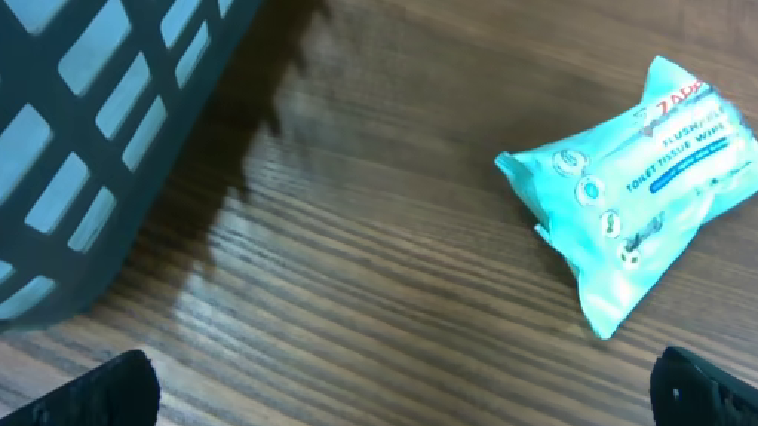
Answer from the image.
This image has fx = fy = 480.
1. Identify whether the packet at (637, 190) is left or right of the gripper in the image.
right
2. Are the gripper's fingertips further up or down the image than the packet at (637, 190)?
In the image, the gripper's fingertips appear further down.
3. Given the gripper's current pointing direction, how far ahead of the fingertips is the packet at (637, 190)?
Looks like 11.1 centimetres.
